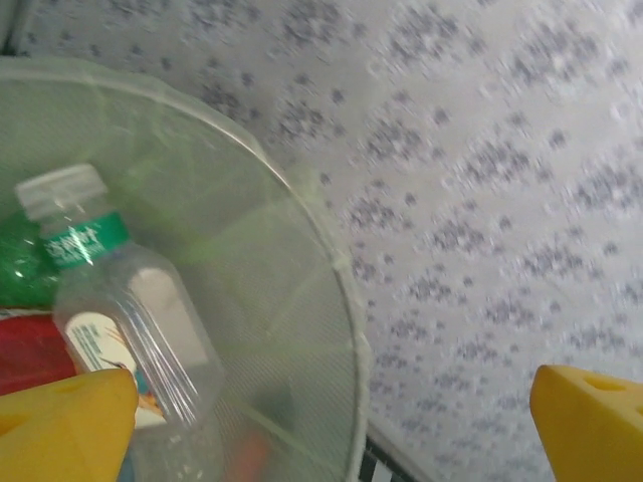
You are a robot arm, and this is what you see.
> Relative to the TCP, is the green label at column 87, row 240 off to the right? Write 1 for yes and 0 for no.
0
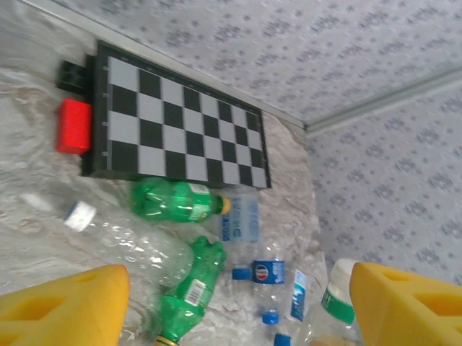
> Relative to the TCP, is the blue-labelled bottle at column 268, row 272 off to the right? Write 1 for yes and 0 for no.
1
